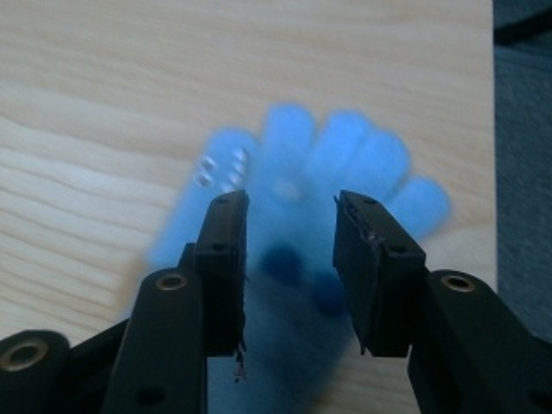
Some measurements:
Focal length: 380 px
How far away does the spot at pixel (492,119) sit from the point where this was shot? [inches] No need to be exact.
About 7 in.
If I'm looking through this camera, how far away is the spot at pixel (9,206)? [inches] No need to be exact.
It's roughly 5 in from the lens.
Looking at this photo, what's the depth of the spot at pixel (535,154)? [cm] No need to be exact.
I'd estimate 95 cm.
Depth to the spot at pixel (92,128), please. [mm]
Maybe 148 mm.
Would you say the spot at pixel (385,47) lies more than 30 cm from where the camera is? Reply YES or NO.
NO.
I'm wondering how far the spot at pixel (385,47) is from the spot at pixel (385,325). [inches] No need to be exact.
roughly 6 in
